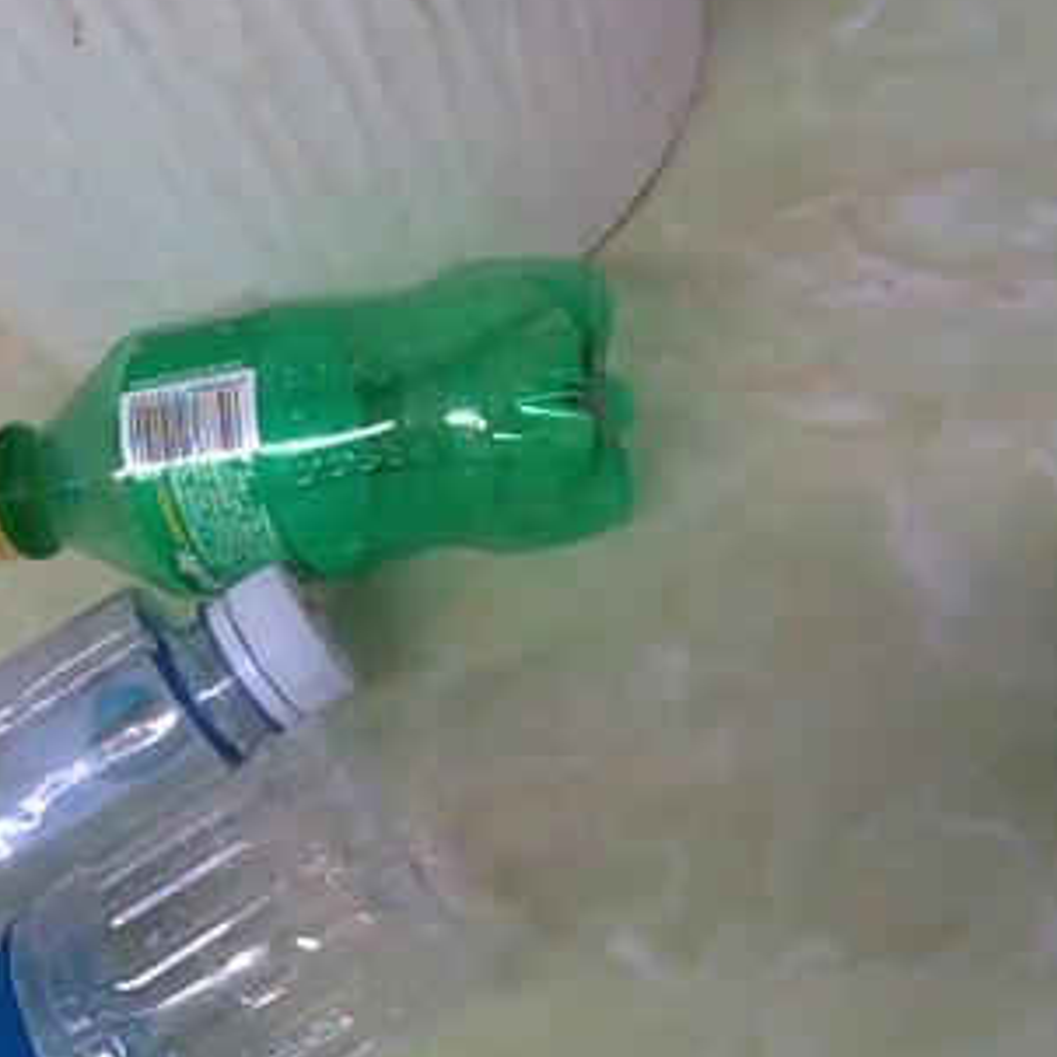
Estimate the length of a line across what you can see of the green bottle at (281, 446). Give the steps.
True span ≈ 5.4 cm
Opposite edges: (262, 311), (300, 570)
Apparent span = sqrt((300 - 262)^2 + (570 - 311)^2) = 262 px
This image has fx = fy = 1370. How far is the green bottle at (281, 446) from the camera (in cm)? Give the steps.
Distance = focal length * true span / apparent span = 1370 * 5.4 / 262 = 28.2 cm
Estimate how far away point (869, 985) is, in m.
0.25
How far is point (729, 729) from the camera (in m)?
0.28
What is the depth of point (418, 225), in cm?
30.0
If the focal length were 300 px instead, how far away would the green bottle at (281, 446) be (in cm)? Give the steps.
Distance = focal length * true span / apparent span = 300 * 5.4 / 262 = 6.2 cm
